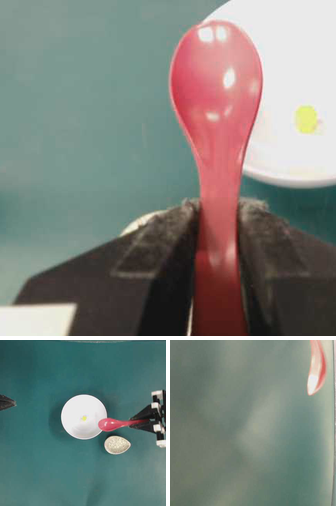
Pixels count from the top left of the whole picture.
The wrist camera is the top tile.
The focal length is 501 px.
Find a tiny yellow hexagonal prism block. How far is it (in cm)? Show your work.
Position in the image: (305, 119)
Edge pixels: (306, 105), (306, 133)
Apparent size = 133 - 105 = 28 px
True size ≈ 1.9 cm
Distance from the camera = focal length × true size / apparent size = 501 × 1.9 / 28 = 34.0 cm
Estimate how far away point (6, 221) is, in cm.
34.8
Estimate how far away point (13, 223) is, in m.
0.346
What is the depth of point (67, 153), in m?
0.370
